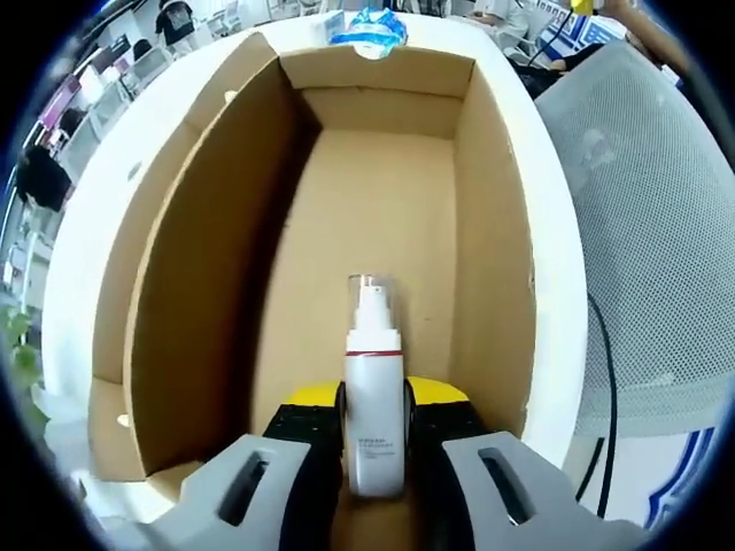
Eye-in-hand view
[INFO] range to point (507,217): 9 cm
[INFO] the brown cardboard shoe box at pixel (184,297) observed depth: 10 cm
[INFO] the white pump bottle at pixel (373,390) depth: 10 cm
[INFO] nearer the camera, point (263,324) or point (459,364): point (459,364)
